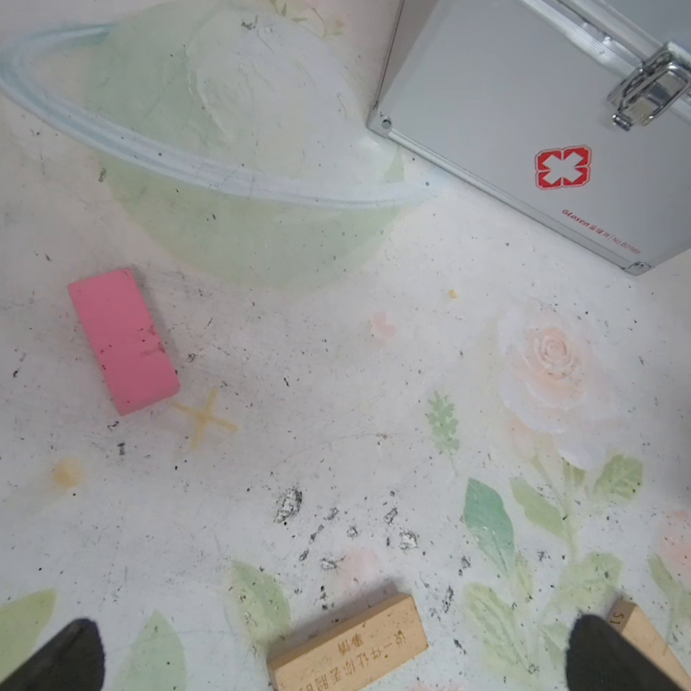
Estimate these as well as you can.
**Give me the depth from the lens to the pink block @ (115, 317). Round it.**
Approximately 22cm

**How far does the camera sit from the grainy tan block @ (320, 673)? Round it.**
Approximately 22cm

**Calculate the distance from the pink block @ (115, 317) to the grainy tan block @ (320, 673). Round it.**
Approximately 18cm

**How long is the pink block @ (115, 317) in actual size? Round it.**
Approximately 6cm

